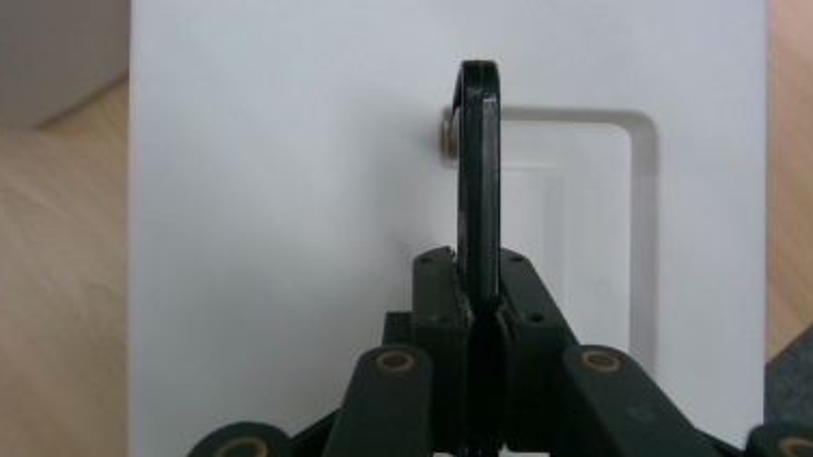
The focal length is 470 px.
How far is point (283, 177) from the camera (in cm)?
14.5
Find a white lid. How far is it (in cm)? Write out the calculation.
Position in the image: (292, 216)
Edges: (130, 258), (762, 258)
Size in pixels = 762 − 130 = 632 px
Real size ≈ 20.9 cm
Distance from the camera = focal length × real size / size in pixels = 470 × 20.9 / 632 = 15.5 cm
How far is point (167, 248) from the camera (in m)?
0.138
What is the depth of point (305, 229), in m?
0.146
